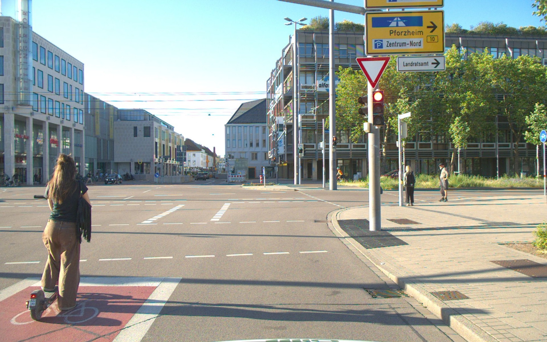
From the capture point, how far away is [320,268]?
23.5 ft

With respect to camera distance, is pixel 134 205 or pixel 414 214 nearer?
pixel 414 214

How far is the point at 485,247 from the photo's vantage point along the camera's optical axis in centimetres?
834

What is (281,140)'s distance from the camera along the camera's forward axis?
66936 millimetres

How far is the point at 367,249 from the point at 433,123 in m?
56.3

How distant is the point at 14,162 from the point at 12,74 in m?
10.9

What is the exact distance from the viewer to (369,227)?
1166 cm

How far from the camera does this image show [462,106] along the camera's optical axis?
185 ft

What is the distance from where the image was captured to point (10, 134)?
60.1m

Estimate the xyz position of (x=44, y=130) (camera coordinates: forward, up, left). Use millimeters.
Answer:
(70336, 5572, 35635)

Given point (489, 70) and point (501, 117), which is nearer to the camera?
point (489, 70)

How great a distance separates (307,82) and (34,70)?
39714 mm

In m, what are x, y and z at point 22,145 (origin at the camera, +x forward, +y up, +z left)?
(69.51, 3.22, 38.52)

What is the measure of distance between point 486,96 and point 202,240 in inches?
2214

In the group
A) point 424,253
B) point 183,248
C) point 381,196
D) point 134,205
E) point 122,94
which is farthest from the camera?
point 122,94

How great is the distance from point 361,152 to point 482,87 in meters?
18.1

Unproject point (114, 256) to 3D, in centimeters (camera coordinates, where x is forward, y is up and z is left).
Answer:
(794, -145, 282)

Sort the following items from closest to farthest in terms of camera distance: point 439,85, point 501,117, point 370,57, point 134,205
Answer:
point 370,57
point 134,205
point 439,85
point 501,117

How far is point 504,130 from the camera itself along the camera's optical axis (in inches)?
2800

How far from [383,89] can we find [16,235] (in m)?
50.6

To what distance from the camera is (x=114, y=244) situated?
9134 mm

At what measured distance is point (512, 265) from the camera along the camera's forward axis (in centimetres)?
684
